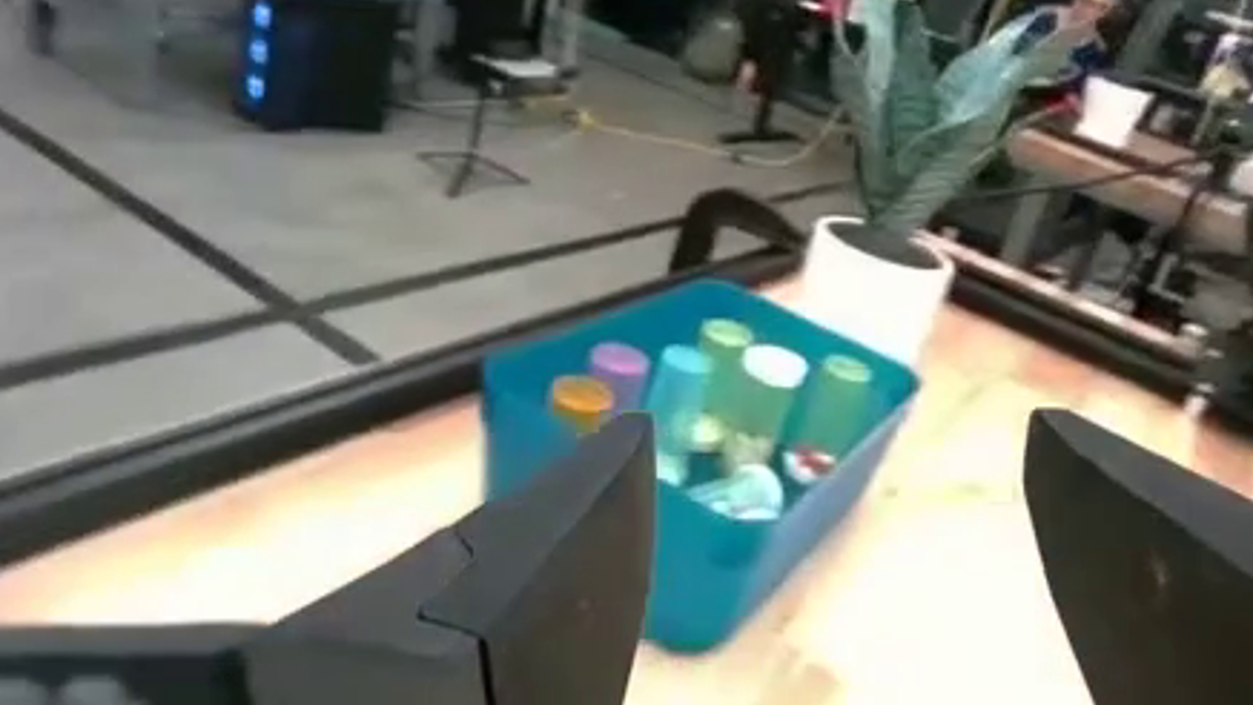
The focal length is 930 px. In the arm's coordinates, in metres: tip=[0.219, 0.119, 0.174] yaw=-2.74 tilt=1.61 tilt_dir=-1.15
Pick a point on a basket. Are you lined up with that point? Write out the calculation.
Basket: pixel (735, 543)
Spot straight below the gripper: below the picture
Error right in the picture ≈ 0.013 m
Error up in the picture ≈ 0.167 m
Picture right, in the arm's axes = (cos(yaw), sin(yaw)) = (cos(-2.74), sin(-2.74)) = (-0.920, -0.391)
Picture up, in the arm's axes = (-sin(yaw), cos(yaw)) = (0.391, -0.920)
Move = error right * picture right + error up * picture up = 0.013 * (-0.920, -0.391) + 0.167 * (0.391, -0.920) = (0.053, -0.159) m
Goal = tip + move = (0.219, 0.119) + (0.053, -0.159) = (0.272, -0.040) m
Length of the move = sqrt(0.053^2 + (-0.159)^2) = 0.168 m
Lined up (within 0.02 m)? 0.168 >= 0.02, so no
